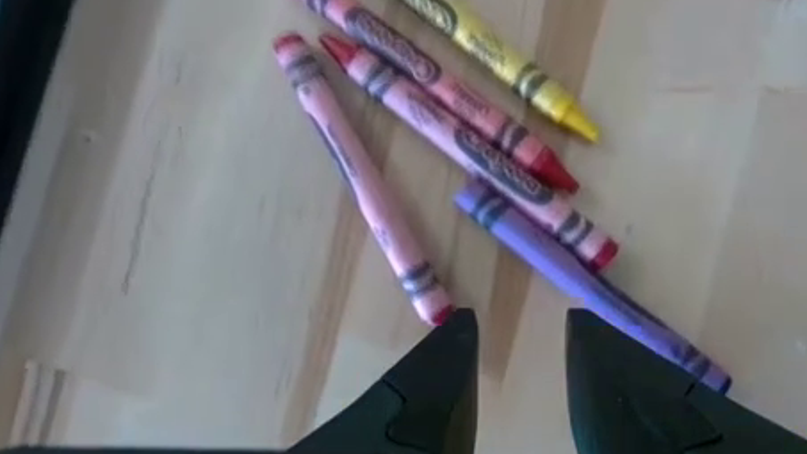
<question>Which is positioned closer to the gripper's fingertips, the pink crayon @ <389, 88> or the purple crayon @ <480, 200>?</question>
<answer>the purple crayon</answer>
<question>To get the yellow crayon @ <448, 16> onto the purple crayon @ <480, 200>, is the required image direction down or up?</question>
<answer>down</answer>
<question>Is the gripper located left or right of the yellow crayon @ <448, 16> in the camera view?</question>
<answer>right</answer>
